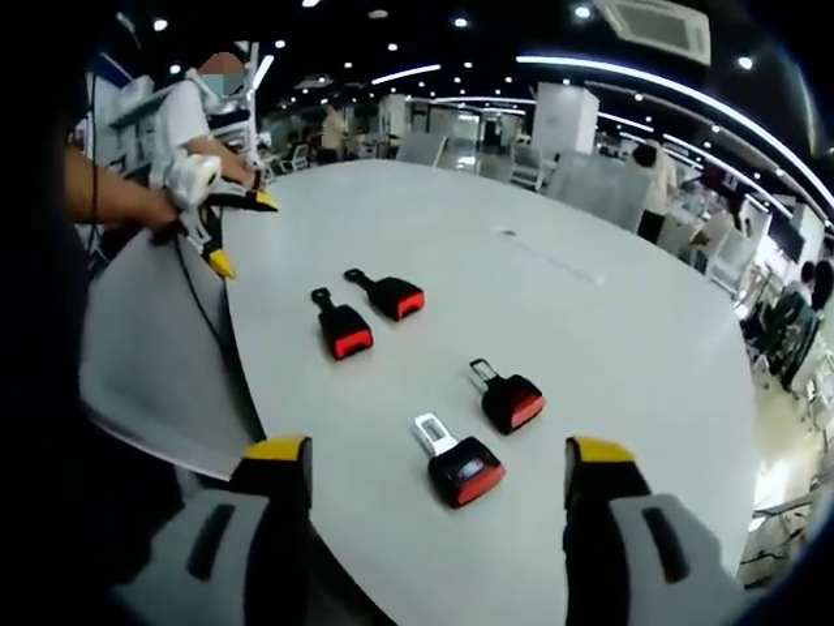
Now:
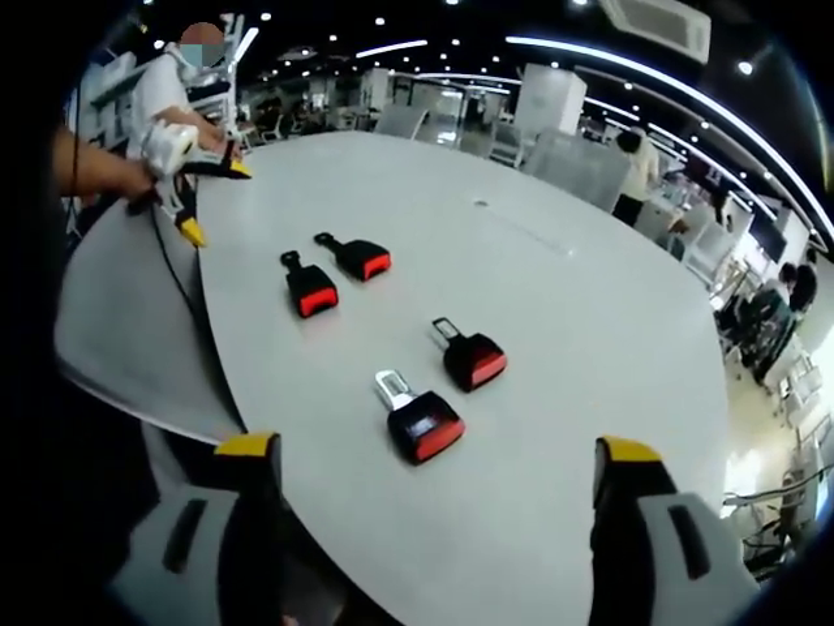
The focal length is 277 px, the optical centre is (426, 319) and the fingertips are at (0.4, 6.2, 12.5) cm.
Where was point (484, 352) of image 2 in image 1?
[522, 395]
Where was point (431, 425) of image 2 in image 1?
[474, 471]
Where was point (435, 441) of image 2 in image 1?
[476, 486]
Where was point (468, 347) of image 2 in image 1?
[507, 389]
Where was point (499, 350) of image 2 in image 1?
[538, 391]
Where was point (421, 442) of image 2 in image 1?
[462, 487]
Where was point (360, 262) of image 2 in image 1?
[393, 301]
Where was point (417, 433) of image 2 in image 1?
[461, 479]
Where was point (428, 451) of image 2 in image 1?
[468, 496]
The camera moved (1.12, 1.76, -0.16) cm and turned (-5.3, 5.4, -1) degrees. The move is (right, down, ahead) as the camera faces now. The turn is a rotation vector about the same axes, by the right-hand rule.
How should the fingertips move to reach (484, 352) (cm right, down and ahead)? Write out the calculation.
In image 1: (522, 395)
Lens distortion: too large to triangulate
Depth: about 25.4 cm
Right of the camera = (x - centre x) * depth / focal length = (484 - 426) * 25.4 / 277 = 5.3 cm
Down from the camera = (y - centre y) * depth / focal length = (352 - 319) * 25.4 / 277 = 3.0 cm
From the fingertips = (right, down, depth) - fingertips = (5.3, 3.0, 25.4) - (0.4, 6.2, 12.5) = (4.9, -3.2, 12.9) cm
Would the fingertips close on that exact spot? no
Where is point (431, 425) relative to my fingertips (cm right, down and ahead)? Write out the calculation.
In image 1: (474, 471)
Lens distortion: too large to triangulate
Depth: about 20.0 cm
Right of the camera: about 0.4 cm
Down from the camera: about 8.1 cm
From the fingertips = (right, down, depth) - fingertips = (0.4, 8.1, 20.0) - (0.4, 6.2, 12.5) = (0.0, 1.9, 7.5) cm
Would the fingertips close on that exact spot? no
